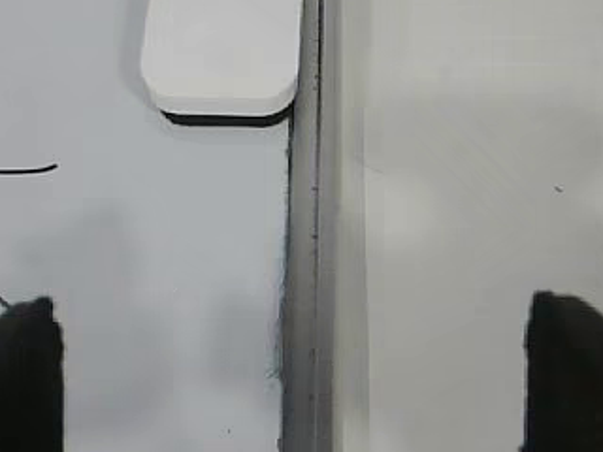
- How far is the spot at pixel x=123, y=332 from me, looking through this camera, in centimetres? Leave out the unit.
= 32
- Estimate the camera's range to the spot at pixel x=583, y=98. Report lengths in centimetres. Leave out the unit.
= 39
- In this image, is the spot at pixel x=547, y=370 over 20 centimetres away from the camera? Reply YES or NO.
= NO
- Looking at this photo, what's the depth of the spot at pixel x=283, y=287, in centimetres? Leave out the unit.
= 33
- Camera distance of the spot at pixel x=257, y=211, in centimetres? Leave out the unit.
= 35
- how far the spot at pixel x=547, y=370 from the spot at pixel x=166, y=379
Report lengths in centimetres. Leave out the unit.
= 22
